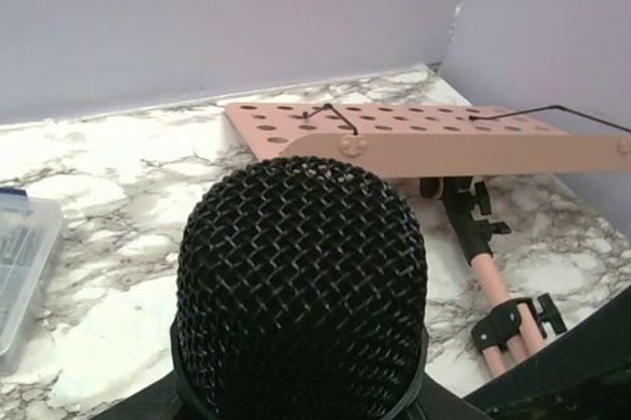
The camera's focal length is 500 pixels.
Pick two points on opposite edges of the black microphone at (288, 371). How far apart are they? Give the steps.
Physical size ~ 4.8 cm
Edges: (176, 370), (421, 374)
Size in pixels = sqrt((421 - 176)**2 + (374 - 370)**2) = 245 px
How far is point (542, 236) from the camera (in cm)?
54.9
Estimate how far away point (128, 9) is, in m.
0.484
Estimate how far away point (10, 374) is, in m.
0.337
